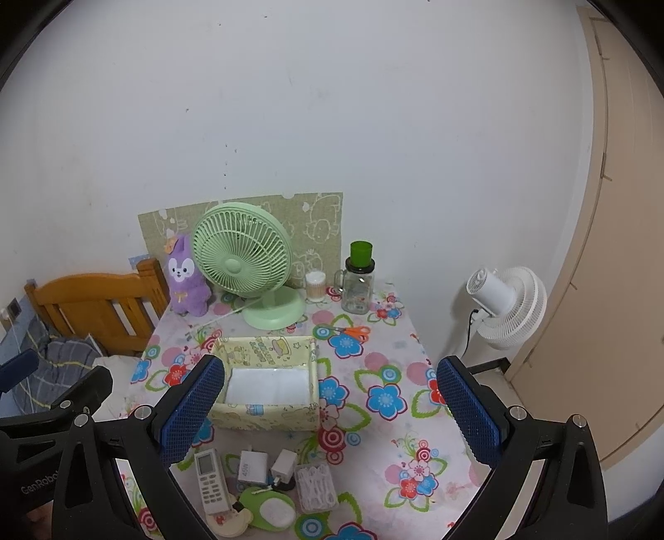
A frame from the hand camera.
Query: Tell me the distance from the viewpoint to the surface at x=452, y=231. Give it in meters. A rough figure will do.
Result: about 0.73 m
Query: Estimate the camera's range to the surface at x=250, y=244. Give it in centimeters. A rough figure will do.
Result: about 44 cm
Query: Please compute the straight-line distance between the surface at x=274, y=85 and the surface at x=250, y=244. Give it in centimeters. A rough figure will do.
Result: about 39 cm
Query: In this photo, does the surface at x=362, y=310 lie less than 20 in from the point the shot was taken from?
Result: no
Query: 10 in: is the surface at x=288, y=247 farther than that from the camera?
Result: yes
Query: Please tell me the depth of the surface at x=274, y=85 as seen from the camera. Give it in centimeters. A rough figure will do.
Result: about 45 cm
